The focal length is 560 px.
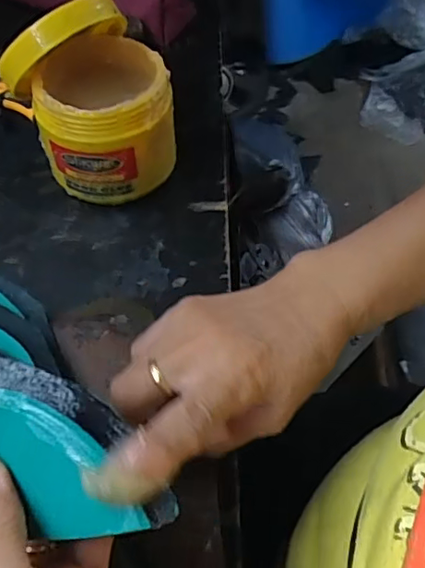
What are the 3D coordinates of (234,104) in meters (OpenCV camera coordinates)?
(0.064, -0.514, 1.598)

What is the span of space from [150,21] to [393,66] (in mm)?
1206

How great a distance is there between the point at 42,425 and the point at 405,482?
159 mm

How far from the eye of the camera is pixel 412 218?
33.3 centimetres

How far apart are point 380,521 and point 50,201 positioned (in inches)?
12.22

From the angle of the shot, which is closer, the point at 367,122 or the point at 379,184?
the point at 379,184

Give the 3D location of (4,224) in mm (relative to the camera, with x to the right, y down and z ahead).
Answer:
(-153, -44, 415)

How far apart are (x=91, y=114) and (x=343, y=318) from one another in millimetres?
199

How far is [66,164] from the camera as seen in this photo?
0.391 meters

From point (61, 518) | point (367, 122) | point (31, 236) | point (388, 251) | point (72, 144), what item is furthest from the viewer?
point (367, 122)

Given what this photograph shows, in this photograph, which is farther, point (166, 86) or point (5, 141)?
point (5, 141)

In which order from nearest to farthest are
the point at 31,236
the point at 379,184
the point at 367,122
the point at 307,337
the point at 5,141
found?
the point at 307,337 < the point at 31,236 < the point at 5,141 < the point at 379,184 < the point at 367,122

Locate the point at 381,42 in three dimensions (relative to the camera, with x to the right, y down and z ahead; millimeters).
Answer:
(490, -699, 1607)

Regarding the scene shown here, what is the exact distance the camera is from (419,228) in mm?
327

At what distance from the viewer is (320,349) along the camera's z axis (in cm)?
28.7

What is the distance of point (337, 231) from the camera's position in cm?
129.4

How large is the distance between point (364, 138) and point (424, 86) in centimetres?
21.4

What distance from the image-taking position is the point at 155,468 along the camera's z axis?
8.17 inches

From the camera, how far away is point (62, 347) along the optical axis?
34.4 centimetres

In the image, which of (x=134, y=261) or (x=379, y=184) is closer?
(x=134, y=261)

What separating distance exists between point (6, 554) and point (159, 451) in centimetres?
6.0

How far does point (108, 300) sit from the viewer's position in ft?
1.249

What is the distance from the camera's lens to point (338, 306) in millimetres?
301
